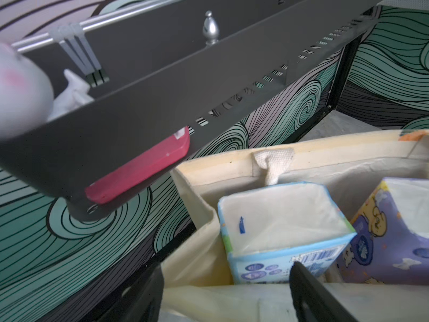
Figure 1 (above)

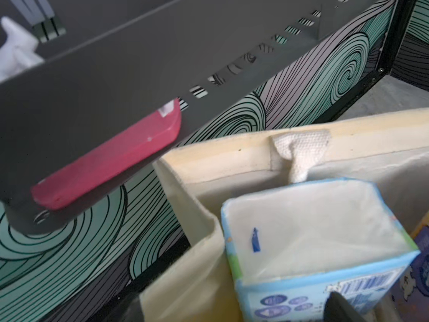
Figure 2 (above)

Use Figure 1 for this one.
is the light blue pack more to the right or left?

Right.

